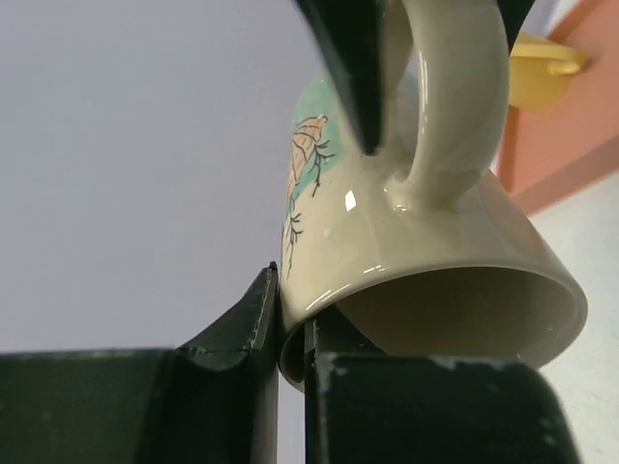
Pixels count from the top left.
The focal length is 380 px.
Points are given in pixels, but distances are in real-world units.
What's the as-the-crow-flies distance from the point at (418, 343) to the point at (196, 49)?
A string stretched from the point at (418, 343) to the point at (196, 49) would measure 20.7 inches.
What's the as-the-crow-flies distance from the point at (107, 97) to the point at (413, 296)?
A string stretched from the point at (107, 97) to the point at (413, 296) would measure 21.1 inches.
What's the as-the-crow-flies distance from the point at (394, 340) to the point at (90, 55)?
A string stretched from the point at (394, 340) to the point at (90, 55) would measure 22.4 inches.
